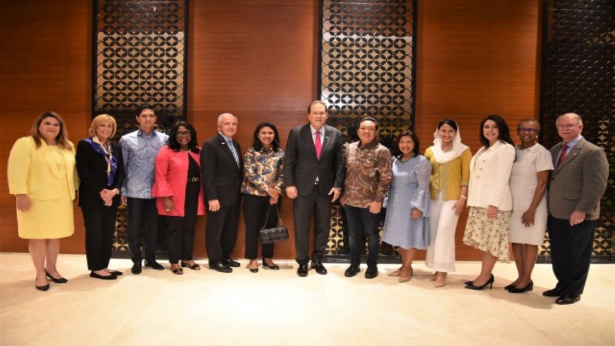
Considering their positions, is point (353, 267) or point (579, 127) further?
point (353, 267)

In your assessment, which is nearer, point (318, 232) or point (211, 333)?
point (211, 333)

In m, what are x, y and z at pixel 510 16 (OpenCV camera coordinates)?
(2.40, -1.86, 5.02)

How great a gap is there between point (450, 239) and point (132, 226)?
319cm

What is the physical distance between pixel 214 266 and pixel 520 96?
405cm

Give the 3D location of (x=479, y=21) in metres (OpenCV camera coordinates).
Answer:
(2.04, -1.79, 5.02)

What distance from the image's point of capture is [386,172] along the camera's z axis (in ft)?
13.7

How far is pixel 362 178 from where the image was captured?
4250mm

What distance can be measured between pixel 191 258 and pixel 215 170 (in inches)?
39.7

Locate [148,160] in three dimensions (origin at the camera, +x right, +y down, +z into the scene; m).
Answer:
(-1.64, -0.13, 4.36)

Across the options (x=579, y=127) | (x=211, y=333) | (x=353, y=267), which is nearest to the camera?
(x=211, y=333)

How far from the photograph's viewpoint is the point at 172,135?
4.31 meters

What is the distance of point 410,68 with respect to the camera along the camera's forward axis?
507cm

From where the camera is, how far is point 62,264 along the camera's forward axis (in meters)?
4.63

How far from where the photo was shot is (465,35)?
502 centimetres

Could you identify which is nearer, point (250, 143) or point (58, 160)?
point (58, 160)

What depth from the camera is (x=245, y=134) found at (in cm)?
502

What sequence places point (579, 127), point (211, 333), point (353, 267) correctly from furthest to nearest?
point (353, 267) → point (579, 127) → point (211, 333)

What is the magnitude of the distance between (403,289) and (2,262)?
4337 mm

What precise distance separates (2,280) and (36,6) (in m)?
3.22

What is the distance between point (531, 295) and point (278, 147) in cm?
285

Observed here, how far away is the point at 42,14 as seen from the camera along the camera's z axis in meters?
5.07

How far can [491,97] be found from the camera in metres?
5.04
